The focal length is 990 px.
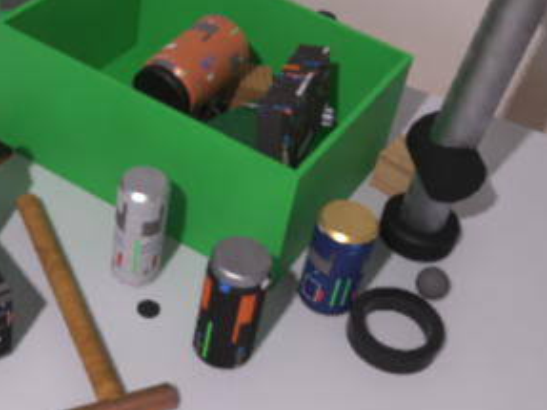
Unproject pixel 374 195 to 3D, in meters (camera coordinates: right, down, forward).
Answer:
(0.129, -0.012, 1.271)

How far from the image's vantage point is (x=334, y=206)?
3.456ft

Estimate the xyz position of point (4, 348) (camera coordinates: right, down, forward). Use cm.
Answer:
(-26.4, 14.0, 97.6)

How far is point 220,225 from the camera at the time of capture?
3.601 ft

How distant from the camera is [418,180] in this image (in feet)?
3.77

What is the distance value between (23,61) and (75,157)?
12.4 centimetres

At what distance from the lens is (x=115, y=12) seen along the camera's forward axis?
1.32m

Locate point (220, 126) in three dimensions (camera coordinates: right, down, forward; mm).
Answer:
(-64, -94, 1191)

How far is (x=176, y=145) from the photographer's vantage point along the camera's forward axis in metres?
1.06

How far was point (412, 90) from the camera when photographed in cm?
146.4

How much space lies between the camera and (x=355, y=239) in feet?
3.36

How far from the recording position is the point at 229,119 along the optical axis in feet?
3.94

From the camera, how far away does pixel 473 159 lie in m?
1.09
